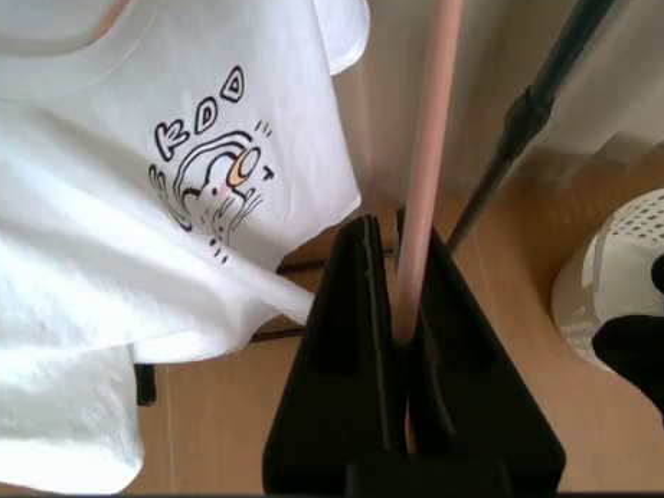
[INFO] depth of point (172, 475): 1.126 metres
[INFO] more remote of point (392, 81) and point (41, 294): Point (392, 81)
[INFO] lens-to-point (51, 69) distance: 0.249 metres
[INFO] camera range to point (630, 231): 1.066 metres
[INFO] farther item, point (88, 419) vs point (584, 399): Point (584, 399)
